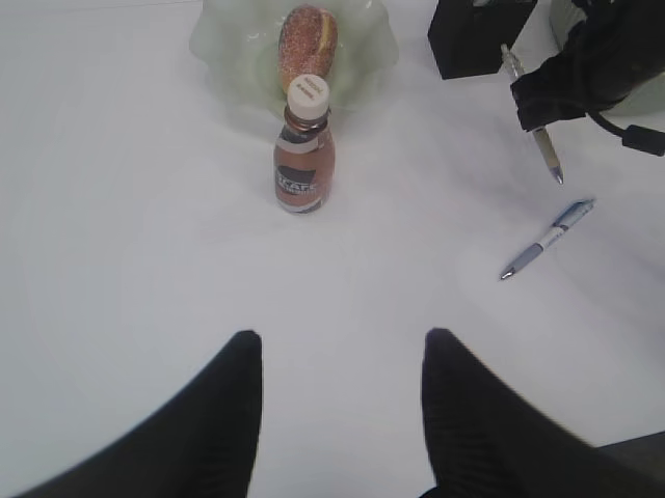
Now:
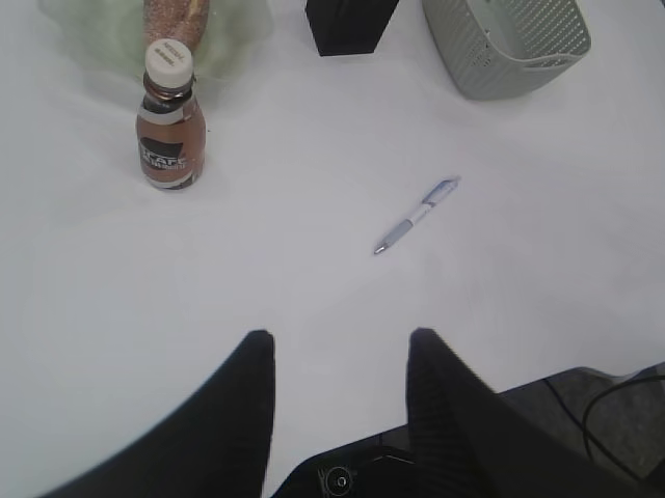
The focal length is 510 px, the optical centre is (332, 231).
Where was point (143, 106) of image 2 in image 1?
[282, 137]
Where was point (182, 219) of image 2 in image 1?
[310, 241]
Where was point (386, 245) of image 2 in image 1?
[513, 270]
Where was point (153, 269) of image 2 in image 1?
[284, 287]
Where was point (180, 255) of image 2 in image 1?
[308, 275]
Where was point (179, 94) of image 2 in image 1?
[315, 125]
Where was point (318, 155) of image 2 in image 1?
[440, 177]
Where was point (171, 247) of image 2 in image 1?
[300, 267]
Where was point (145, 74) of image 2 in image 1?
[287, 107]
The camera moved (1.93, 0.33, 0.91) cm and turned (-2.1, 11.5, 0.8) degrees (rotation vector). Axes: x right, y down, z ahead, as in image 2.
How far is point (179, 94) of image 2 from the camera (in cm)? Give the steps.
Same point in image 1: (315, 125)
Lens distortion: small
Corrected for the turn = (315, 125) rotated by (2.1, -11.5, -0.8) degrees = (208, 103)
Parallax in x = 208 - 179 = 29 px
Pixels from centre = 208 - 332 = -124 px
Depth = (focal length * move right - pixels from centre * move ahead) / parallax = (510 * 1.93 - (-124) * 0.91) / 29 = (984.3 - (-112.84)) / 29 = 1097.14 / 29 = 37.8 cm
